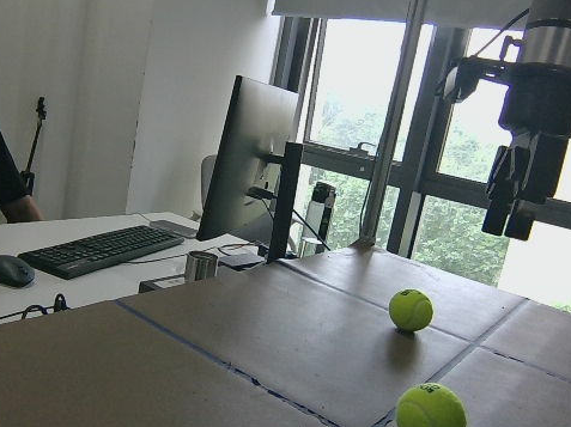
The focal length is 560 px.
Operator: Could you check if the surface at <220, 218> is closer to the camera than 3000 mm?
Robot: yes
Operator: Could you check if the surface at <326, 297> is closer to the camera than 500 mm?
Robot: no
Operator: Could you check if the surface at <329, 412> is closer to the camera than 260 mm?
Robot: no
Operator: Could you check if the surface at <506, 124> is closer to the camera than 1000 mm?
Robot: yes
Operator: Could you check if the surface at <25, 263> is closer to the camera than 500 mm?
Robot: no
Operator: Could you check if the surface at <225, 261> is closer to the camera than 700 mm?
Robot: no
